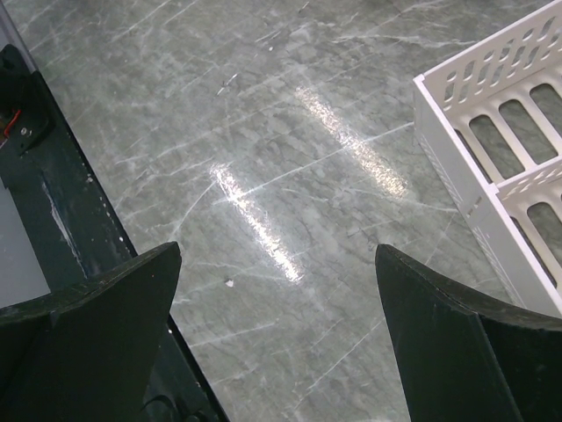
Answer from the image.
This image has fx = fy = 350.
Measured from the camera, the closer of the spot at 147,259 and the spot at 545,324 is the spot at 545,324.
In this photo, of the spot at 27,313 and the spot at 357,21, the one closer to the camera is the spot at 27,313.
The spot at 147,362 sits 117 mm from the camera.
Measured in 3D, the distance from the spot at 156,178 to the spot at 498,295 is 344 mm.
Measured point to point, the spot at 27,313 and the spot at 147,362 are 53 mm apart.
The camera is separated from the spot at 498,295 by 248 mm.
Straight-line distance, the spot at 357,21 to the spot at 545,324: 339 mm.
